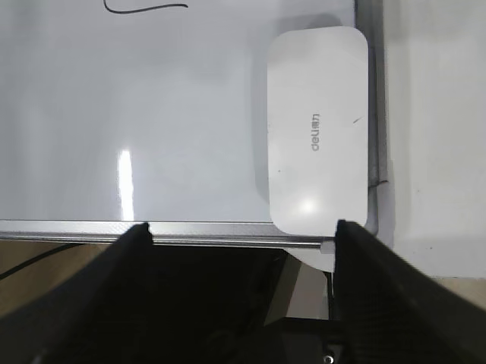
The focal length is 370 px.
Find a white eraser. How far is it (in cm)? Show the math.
Position in the image: (320, 129)
Opposite edges: (317, 28), (317, 236)
Apparent size = 236 − 28 = 208 px
Real size ≈ 13.1 cm
Depth = focal length × real size ÷ apparent size = 370 × 13.1 ÷ 208 = 23.3 cm
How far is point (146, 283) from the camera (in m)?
0.114
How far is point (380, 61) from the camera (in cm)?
25.1
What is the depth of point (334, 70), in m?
0.227
